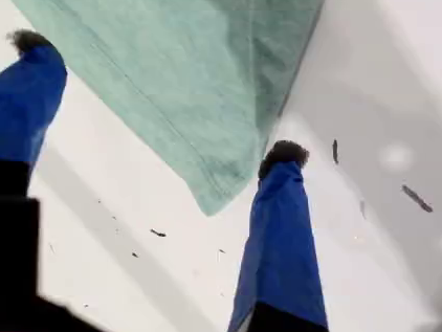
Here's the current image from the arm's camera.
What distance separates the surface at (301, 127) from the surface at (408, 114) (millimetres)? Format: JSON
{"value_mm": 49}
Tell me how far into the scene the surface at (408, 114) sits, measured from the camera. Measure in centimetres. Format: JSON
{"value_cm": 20.9}
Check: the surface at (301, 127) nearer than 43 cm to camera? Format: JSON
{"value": true}
